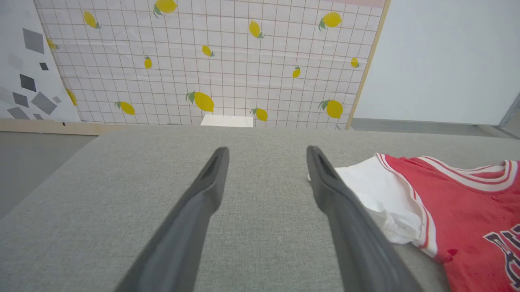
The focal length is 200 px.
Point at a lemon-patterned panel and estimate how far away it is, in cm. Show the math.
Position in the image: (202, 61)
Endpoints: (57, 64), (369, 64)
Apparent size = 369 - 57 = 312 px
Real size ≈ 125.1 cm
Distance from the camera = focal length · real size / apparent size = 200 · 125.1 / 312 = 80.2 cm
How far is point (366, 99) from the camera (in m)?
1.073
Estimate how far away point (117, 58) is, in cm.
74.3
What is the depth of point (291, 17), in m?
0.701
